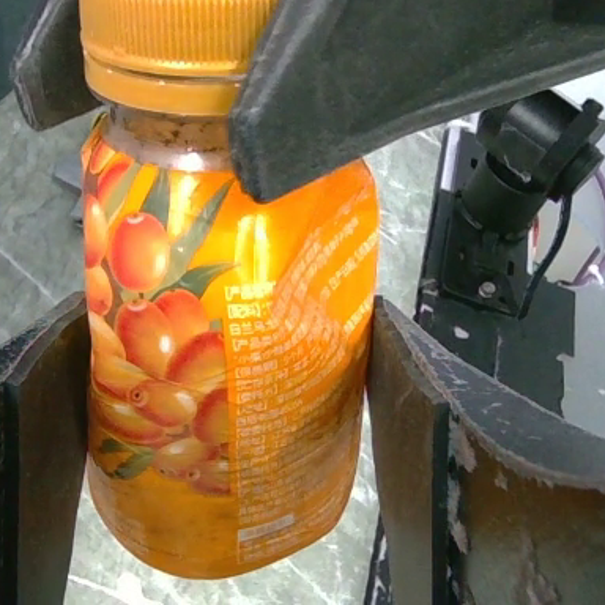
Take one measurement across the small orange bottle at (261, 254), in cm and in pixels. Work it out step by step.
Real span ≈ 5.0 cm
Edges: (85, 258), (375, 253)
Apparent span = sqrt((375 - 85)^2 + (258 - 253)^2) = 290 px
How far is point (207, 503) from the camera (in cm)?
11.6
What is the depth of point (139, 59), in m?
0.092
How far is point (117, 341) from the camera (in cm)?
10.8
